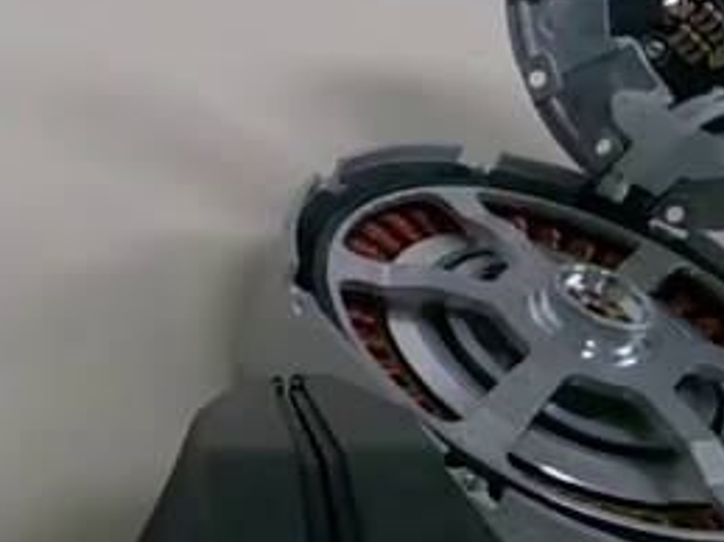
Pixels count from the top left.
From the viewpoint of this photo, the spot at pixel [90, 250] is 17.0cm away.
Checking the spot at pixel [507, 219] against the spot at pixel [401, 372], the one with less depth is the spot at pixel [401, 372].
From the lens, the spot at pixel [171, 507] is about 7.6cm away.
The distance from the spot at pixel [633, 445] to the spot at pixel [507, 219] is 4.6cm.
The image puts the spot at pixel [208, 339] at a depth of 16.3cm.
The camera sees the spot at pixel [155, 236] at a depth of 17.8cm.
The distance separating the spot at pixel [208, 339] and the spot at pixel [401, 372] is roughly 3.4cm.
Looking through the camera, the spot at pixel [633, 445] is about 14.5cm away.
